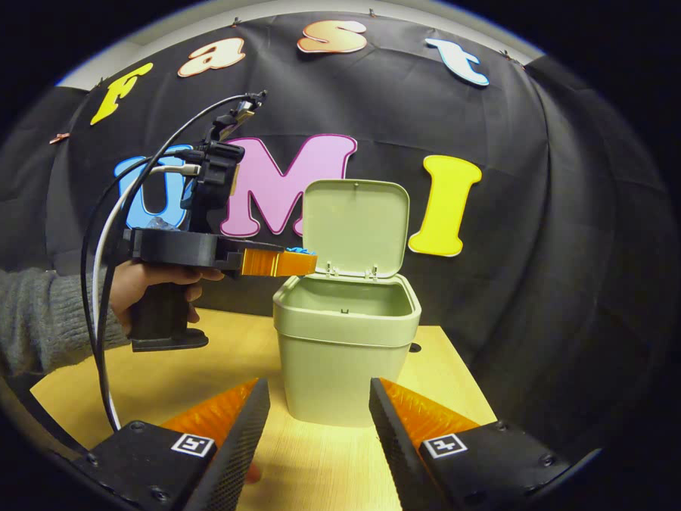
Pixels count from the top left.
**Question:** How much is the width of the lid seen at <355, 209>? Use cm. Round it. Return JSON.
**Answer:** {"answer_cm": 19}

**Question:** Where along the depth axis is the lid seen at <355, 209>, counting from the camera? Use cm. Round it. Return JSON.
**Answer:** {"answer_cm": 42}

